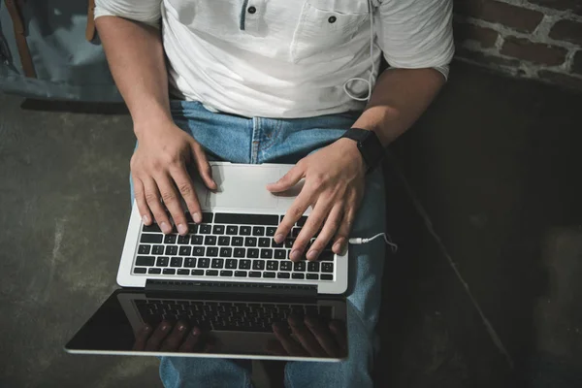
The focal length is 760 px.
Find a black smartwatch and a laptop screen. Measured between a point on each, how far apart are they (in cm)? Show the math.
Black smartwatch: pixel (367, 146), depth ≈ 101.6 cm
Laptop screen: pixel (216, 327), depth ≈ 94.5 cm
Gap across the image ≈ 30.0 cm
Depth gap = 101.6 - 94.5 = 7.1 cm
Distance = sqrt(gap across the image^2 + depth gap^2) = sqrt(30.0^2 + 7.1^2) = 30.8 cm
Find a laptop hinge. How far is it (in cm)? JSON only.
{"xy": [229, 287], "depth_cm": 96.7}
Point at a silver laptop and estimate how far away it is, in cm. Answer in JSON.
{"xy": [220, 274], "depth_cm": 96.8}
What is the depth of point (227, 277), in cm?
96.7
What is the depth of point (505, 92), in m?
1.43
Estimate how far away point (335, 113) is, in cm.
109.5
